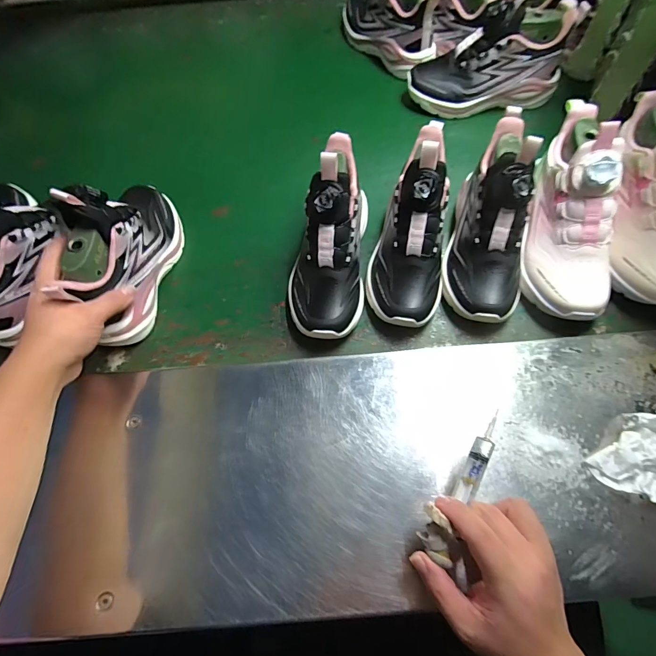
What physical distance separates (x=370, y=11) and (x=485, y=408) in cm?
65.8

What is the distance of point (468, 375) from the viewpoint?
378 mm

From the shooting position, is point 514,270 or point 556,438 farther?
point 514,270

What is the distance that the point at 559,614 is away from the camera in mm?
251

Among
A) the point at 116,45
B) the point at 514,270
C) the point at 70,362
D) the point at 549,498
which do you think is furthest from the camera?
the point at 116,45

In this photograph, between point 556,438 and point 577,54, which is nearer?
point 556,438

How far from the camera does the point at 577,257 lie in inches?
15.65

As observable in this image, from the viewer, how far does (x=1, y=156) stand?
2.572ft

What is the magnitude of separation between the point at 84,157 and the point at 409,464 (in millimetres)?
999

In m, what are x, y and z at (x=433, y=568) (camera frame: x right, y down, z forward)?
(0.080, 0.182, 0.263)

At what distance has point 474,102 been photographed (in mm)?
571

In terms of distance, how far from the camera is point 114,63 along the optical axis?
824mm

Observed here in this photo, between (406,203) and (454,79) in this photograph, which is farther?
(454,79)

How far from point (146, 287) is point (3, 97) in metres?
0.60

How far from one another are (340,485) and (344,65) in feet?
2.43

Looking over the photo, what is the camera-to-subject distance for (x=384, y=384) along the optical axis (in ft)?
1.24

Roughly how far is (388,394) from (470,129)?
455 millimetres

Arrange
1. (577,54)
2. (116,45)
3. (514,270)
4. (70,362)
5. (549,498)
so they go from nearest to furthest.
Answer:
(549,498) → (70,362) → (514,270) → (577,54) → (116,45)

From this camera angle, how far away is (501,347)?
1.281ft

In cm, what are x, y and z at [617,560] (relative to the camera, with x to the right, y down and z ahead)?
(24.5, 19.7, 28.9)

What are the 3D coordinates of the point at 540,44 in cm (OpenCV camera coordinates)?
(28.8, -37.9, 51.4)

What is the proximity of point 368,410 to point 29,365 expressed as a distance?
12.07 inches

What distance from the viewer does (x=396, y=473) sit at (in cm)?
33.7
